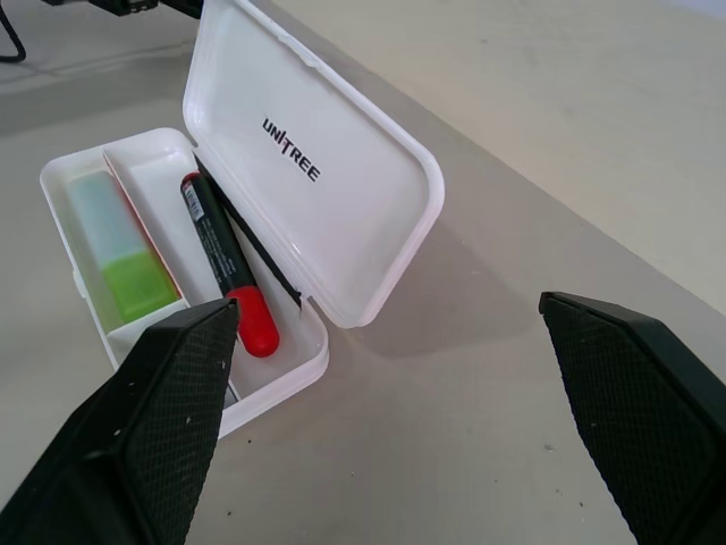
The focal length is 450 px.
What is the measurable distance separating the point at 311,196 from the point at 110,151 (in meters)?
0.15

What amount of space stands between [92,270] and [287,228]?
0.10m

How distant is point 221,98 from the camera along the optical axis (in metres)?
0.26

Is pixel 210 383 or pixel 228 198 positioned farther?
pixel 228 198

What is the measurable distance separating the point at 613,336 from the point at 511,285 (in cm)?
17.5

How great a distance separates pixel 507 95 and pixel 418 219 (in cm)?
26.9

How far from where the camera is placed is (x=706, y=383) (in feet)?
0.20

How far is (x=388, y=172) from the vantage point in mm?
171

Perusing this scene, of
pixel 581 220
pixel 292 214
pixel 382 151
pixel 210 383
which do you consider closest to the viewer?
pixel 210 383

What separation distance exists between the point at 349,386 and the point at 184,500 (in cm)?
14.2

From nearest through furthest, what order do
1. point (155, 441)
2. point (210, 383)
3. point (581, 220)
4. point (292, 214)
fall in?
point (155, 441) < point (210, 383) < point (292, 214) < point (581, 220)

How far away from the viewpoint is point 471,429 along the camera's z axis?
7.65 inches

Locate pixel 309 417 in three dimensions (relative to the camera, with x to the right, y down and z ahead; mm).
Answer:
(-21, 64, 199)

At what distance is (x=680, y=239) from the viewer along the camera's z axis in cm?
27.5

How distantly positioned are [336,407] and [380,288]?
0.06m

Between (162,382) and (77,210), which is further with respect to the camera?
(77,210)

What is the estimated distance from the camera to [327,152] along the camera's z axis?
0.20 meters

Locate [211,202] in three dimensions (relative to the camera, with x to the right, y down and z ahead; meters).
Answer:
(-0.079, -0.038, 0.245)

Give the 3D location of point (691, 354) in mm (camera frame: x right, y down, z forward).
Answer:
(52, 13, 68)

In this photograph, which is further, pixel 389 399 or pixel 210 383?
pixel 389 399

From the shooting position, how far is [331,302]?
20.2cm

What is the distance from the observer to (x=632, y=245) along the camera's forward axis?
271 millimetres

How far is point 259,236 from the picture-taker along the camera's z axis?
233mm
